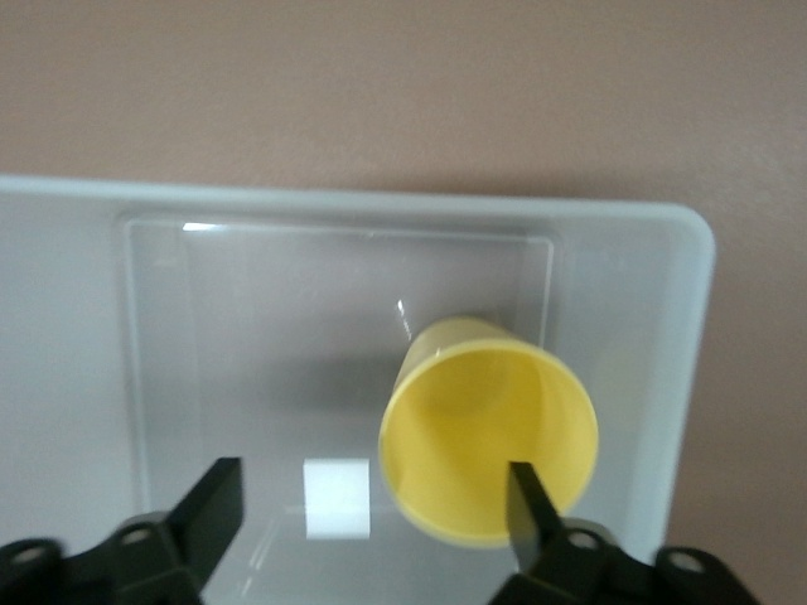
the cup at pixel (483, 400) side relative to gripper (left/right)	right
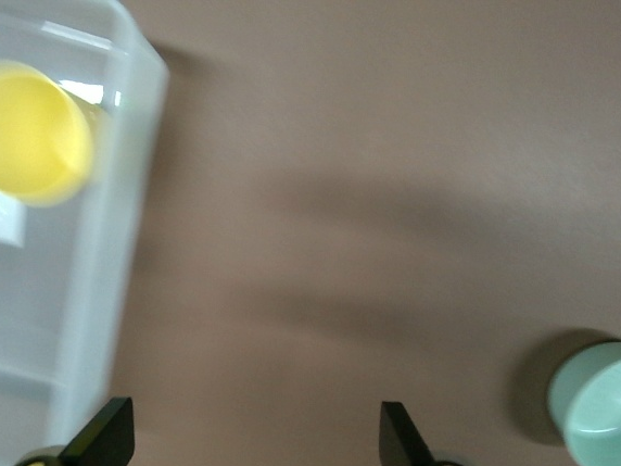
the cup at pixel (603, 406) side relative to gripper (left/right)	right
